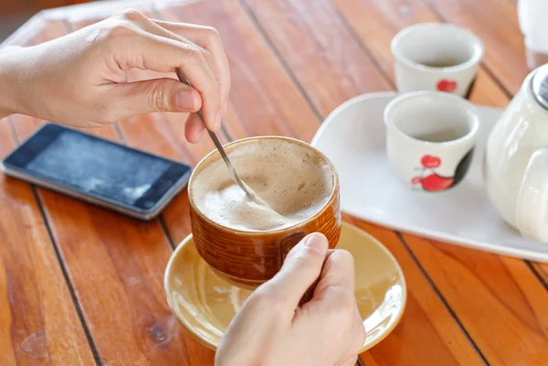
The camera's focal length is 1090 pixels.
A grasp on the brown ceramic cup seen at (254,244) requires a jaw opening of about 8.8 cm.
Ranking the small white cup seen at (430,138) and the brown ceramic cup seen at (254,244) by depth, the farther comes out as the small white cup.
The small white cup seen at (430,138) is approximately 7.1 cm in width.
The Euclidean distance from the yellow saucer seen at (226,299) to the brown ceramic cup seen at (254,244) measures 7.9 cm.
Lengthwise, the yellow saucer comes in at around 15.3 cm.
